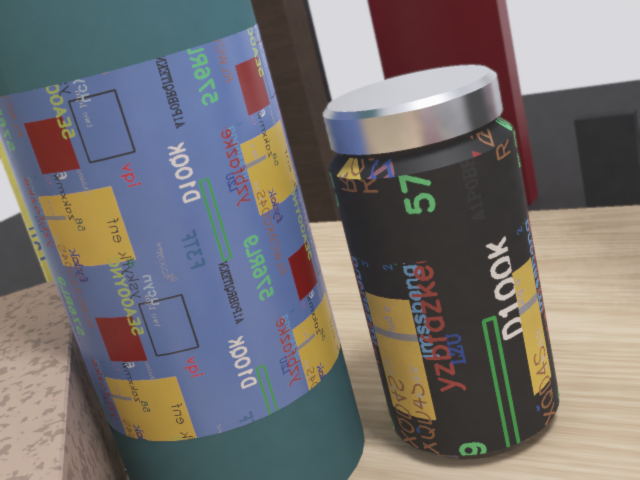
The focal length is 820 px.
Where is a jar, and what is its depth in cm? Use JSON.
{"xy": [444, 259], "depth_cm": 24.9}
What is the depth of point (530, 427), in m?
0.273
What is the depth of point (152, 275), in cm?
24.0
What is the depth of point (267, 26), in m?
2.083
